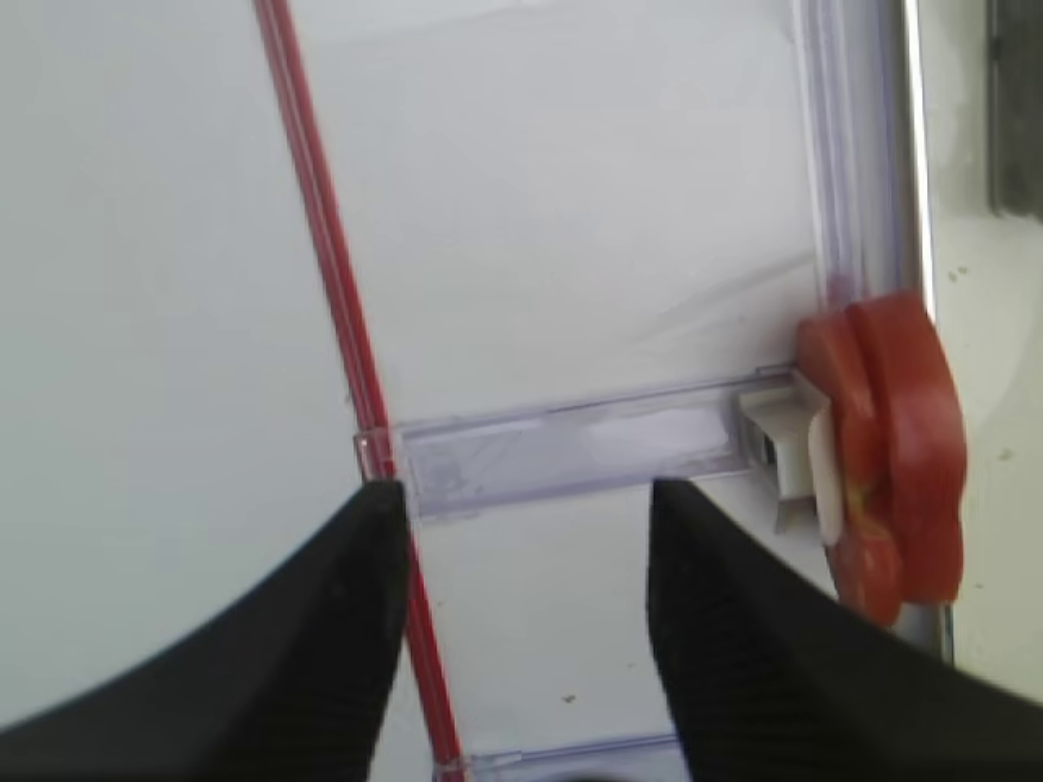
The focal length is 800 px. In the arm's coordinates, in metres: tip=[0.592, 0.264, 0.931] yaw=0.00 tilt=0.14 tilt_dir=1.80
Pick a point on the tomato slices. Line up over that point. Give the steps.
Tomato slices: at (887, 448)
Going straight down, the gripper lands at: (536, 329)
Gap right in the picture: about 0.091 m
Gap up in the picture: about -0.017 m
Picture right, in the arm's axes = (cos(yaw), sin(yaw)) = (cos(0.00), sin(0.00)) = (1.000, 0.000)
Picture up, in the arm's axes = (-sin(yaw), cos(yaw)) = (0.000, 1.000)
Move = gap right * picture right + gap up * picture up = 0.091 * (1.000, 0.000) + (-0.017) * (0.000, 1.000) = (0.091, -0.017) m
New position = tip + move = (0.592, 0.264) + (0.091, -0.017) = (0.683, 0.247) m
Distance to move = sqrt(0.091^2 + (-0.017)^2) = 0.093 m
Lined up before moving (within 0.02 m)? 0.093 >= 0.02, so no
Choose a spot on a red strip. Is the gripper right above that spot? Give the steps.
Red strip: at (328, 276)
Going straight down, the gripper lands at: (536, 329)
Gap right in the picture: about -0.070 m
Gap up in the picture: about 0.019 m
Picture right, in the arm's axes = (cos(yaw), sin(yaw)) = (cos(0.00), sin(0.00)) = (1.000, 0.000)
Picture up, in the arm's axes = (-sin(yaw), cos(yaw)) = (0.000, 1.000)
Move = gap right * picture right + gap up * picture up = -0.070 * (1.000, 0.000) + 0.019 * (0.000, 1.000) = (-0.070, 0.019) m
New position = tip + move = (0.592, 0.264) + (-0.070, 0.019) = (0.522, 0.283) m
Distance to move = sqrt((-0.070)^2 + 0.019^2) = 0.073 m
Lined up (within 0.02 m)? 0.073 >= 0.02, so no
